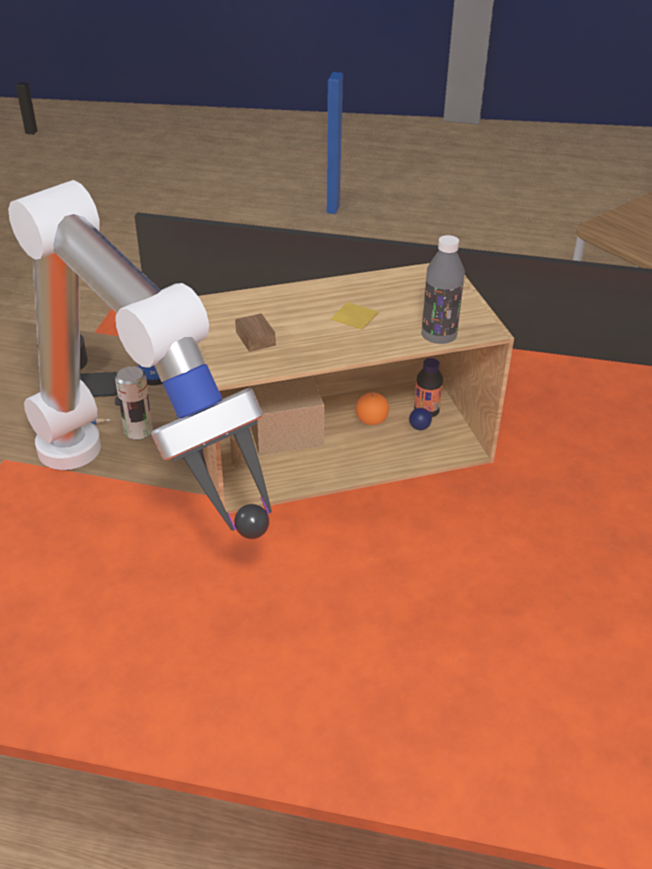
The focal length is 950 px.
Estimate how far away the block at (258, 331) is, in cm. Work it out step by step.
Physical size ≈ 5.4 cm
Edge pixels: (239, 336), (272, 328)
Size in pixels = √((272 − 239)² + (336 − 328)²) = 34 px
Depth = focal length × physical size / size in pixels = 950 × 5.4 / 34 = 150.9 cm
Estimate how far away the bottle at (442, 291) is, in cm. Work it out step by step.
Physical size ≈ 17.5 cm
Edge pixels: (437, 343), (449, 236)
Size in pixels = √((449 − 437)² + (343 − 236)²) = 108 px
Depth = focal length × physical size / size in pixels = 950 × 17.5 / 108 = 153.9 cm
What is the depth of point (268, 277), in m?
2.203
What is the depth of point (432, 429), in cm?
176.9
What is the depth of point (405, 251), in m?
2.088
